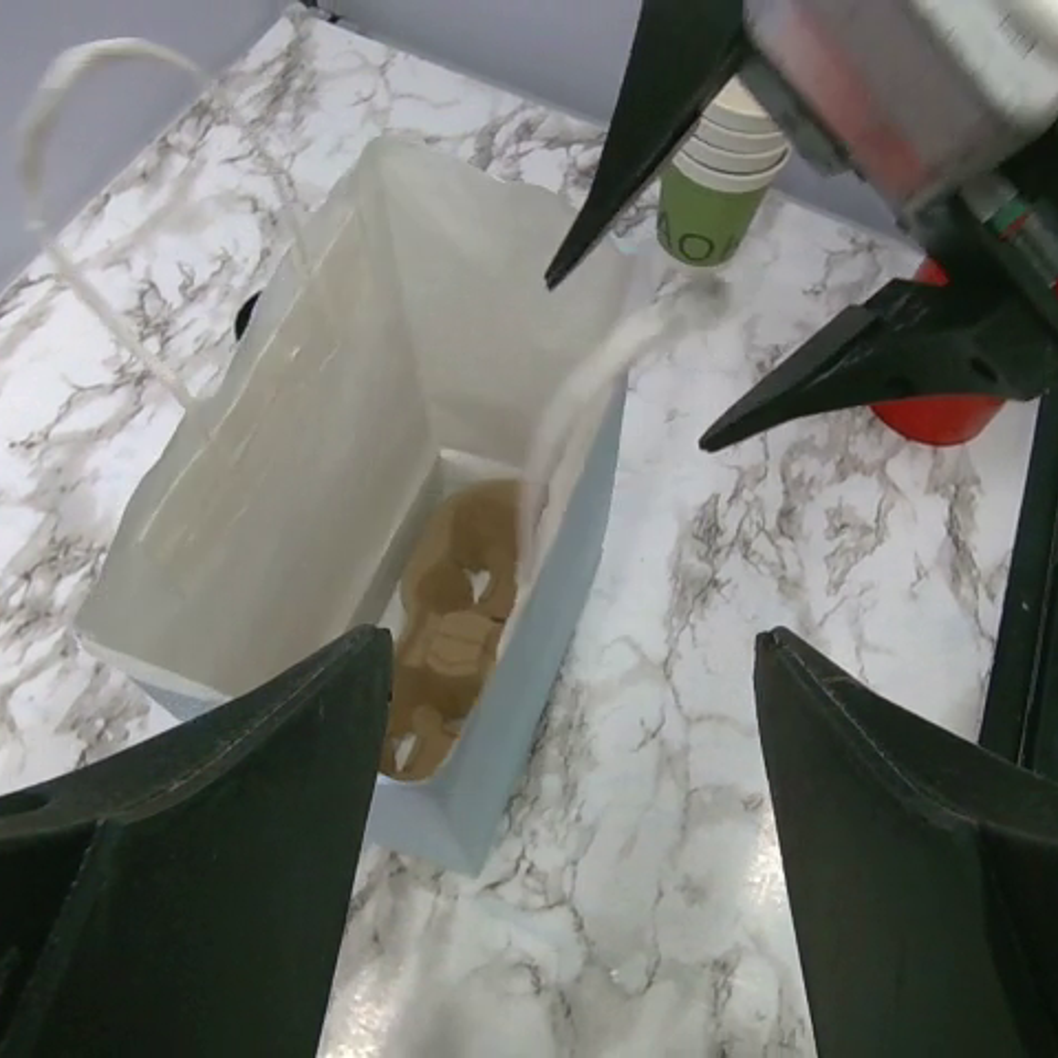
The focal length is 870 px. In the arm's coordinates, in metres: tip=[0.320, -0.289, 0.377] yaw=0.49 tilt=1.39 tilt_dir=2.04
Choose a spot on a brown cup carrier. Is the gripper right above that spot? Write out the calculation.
Brown cup carrier: at (448, 649)
Going straight down, the gripper lands at: (514, 898)
Offset right in the picture ≈ -0.044 m
Offset up in the picture ≈ 0.124 m
Picture right, in the arm's axes = (cos(yaw), sin(yaw)) = (cos(0.49), sin(0.49)) = (0.882, 0.471)
Picture up, in the arm's axes = (-sin(yaw), cos(yaw)) = (-0.471, 0.882)
Move = offset right × picture right + offset up × picture up = -0.044 × (0.882, 0.471) + 0.124 × (-0.471, 0.882) = (-0.097, 0.089) m
Goal = tip + move = (0.320, -0.289) + (-0.097, 0.089) = (0.223, -0.200) m
Length of the move = √((-0.097)² + 0.089²) = 0.132 m
Lined up (within 0.02 m)? 0.132 ≥ 0.02, so no
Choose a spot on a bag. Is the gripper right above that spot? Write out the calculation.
Bag: at (408, 347)
Going straight down, the gripper lands at: (514, 898)
Offset right in the picture ≈ -0.067 m
Offset up in the picture ≈ 0.227 m
Picture right, in the arm's axes = (cos(yaw), sin(yaw)) = (cos(0.49), sin(0.49)) = (0.882, 0.471)
Picture up, in the arm's axes = (-sin(yaw), cos(yaw)) = (-0.471, 0.882)
Move = offset right × picture right + offset up × picture up = -0.067 × (0.882, 0.471) + 0.227 × (-0.471, 0.882) = (-0.166, 0.169) m
Goal = tip + move = (0.320, -0.289) + (-0.166, 0.169) = (0.154, -0.120) m
Length of the move = √((-0.166)² + 0.169²) = 0.237 m
Lined up (within 0.02 m)? 0.237 ≥ 0.02, so no
